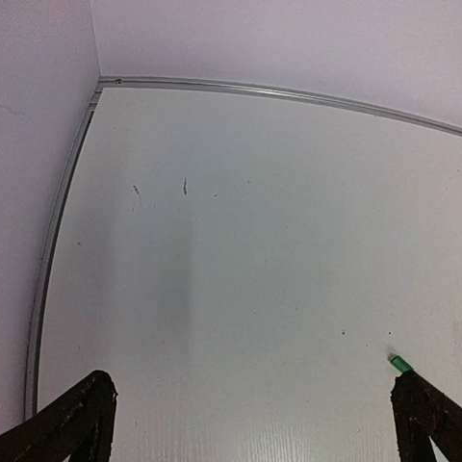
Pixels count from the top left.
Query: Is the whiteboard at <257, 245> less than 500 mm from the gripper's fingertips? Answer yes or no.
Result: yes
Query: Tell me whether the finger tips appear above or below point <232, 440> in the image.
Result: above
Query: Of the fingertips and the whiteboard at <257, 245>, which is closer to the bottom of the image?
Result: the fingertips
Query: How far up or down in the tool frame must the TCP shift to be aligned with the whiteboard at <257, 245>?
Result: down 104 mm
